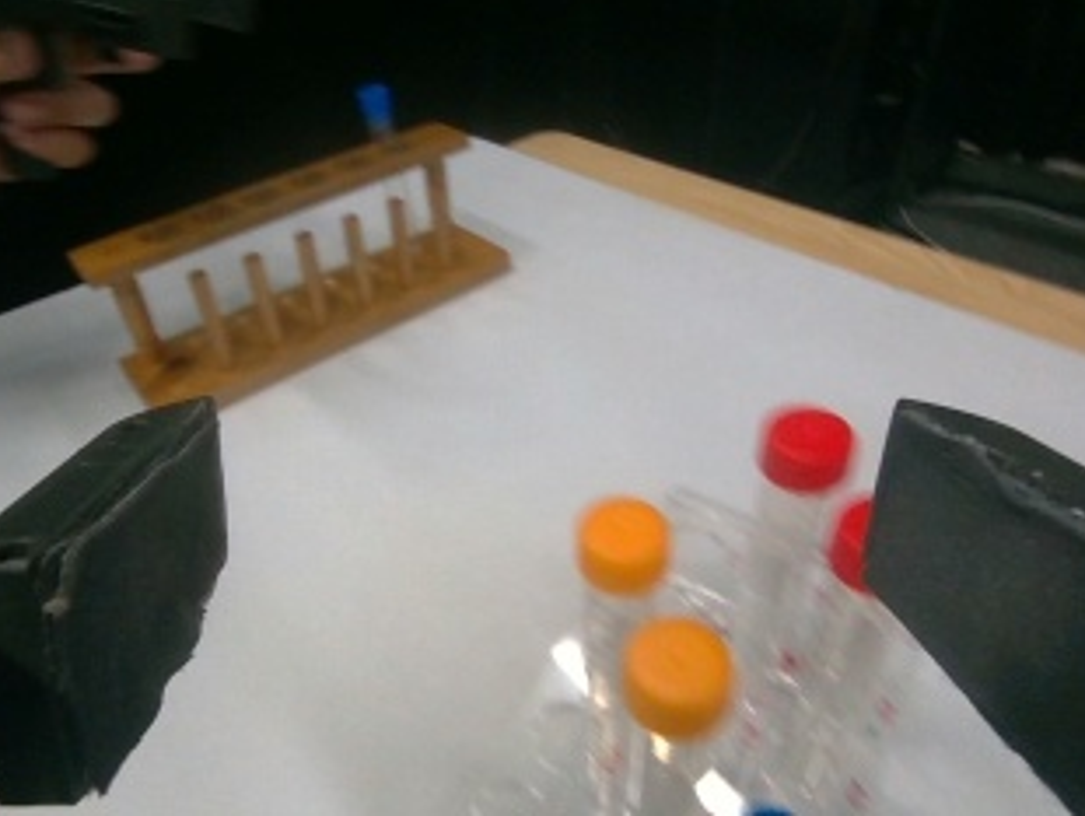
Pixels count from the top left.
Could you tell me how long the wooden tube rack is in the real world? No need to be exact.
At full length, the wooden tube rack measures close to 198 millimeters.
